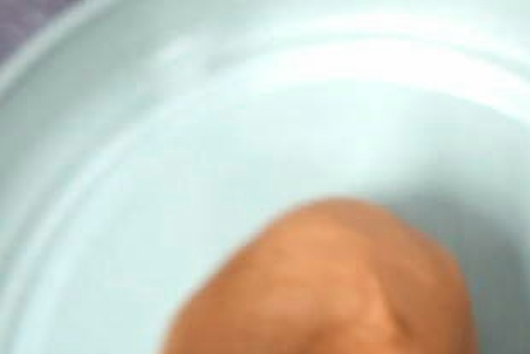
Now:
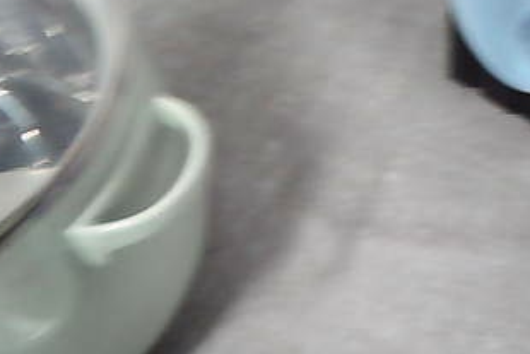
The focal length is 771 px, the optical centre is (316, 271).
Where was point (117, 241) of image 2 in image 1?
out of view
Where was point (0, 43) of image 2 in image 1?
out of view
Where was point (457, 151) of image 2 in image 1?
out of view
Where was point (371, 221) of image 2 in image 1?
out of view
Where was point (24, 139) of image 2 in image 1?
out of view
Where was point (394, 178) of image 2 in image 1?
out of view
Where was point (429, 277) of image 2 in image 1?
out of view
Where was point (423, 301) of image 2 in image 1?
out of view
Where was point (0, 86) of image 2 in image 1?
out of view
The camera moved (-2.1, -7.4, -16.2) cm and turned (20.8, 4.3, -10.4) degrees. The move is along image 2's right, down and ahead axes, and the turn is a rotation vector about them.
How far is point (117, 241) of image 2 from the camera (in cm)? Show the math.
In image 1: out of view, so can't triangulate
Depth by eye ≈ 28.9 cm
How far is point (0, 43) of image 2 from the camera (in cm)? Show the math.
In image 1: out of view, so can't triangulate
Depth by eye ≈ 40.1 cm
